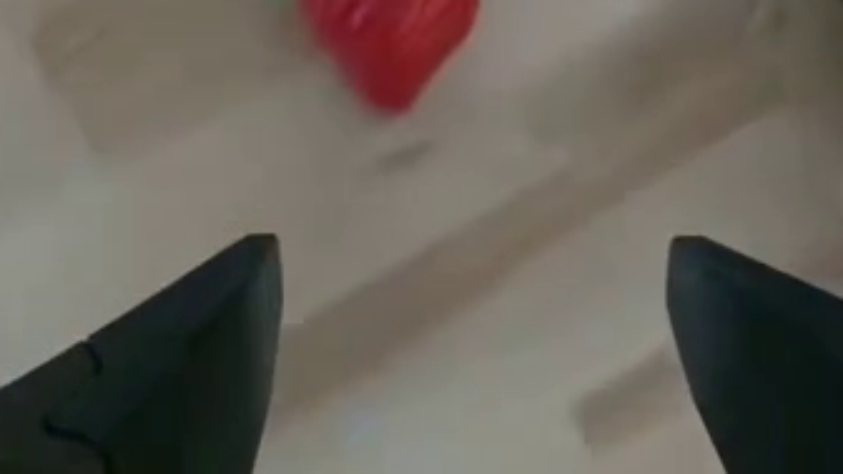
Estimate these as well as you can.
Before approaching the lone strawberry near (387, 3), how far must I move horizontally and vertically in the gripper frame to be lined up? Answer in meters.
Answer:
left 0.016, up 0.027
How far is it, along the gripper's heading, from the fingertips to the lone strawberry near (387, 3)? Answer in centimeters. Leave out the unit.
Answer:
4.3
